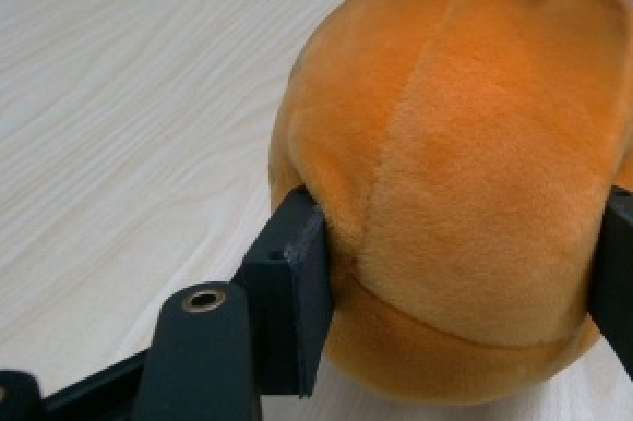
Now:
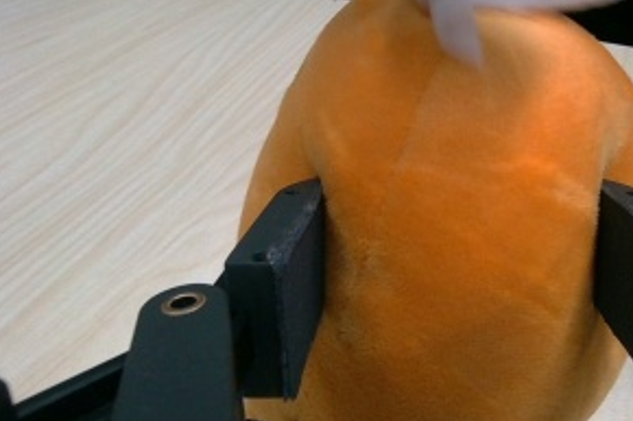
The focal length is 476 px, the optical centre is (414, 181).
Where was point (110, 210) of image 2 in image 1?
[121, 144]
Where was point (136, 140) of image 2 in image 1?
[143, 79]
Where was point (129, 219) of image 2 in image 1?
[141, 152]
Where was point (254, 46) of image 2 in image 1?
out of view
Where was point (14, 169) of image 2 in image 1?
[23, 103]
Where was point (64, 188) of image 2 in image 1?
[74, 123]
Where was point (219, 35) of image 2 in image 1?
out of view
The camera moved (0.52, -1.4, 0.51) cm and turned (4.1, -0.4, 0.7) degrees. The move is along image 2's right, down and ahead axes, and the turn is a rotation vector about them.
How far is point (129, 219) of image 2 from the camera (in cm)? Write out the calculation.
In image 1: (141, 152)
Lens distortion: small
Corrected for the turn = (141, 152) rotated by (-4.1, 0.4, -0.7) degrees = (146, 189)
Disparity in y = 189 - 219 = -30 px
Pixels from centre = 189 - 181 = 8 px
Depth = (focal length × move down - pixels from centre × move ahead) / disparity = (476 × (-1.4) - 8 × 0.51) / (-30) = (-666.4 - 4.08) / (-30) = -670.48 / (-30) = 22.3 cm
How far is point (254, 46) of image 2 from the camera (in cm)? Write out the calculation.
In image 1: out of view, so can't triangulate
Depth by eye ≈ 36.6 cm
